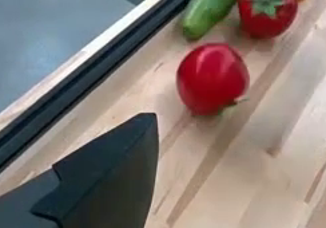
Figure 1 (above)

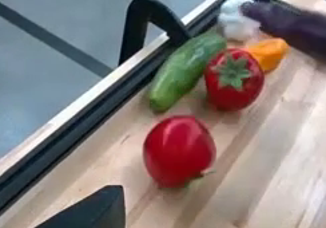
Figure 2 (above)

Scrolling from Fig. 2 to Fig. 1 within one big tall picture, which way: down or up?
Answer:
Down.
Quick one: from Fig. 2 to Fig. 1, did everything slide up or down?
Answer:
Up.
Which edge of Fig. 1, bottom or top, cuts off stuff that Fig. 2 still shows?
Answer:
Top.
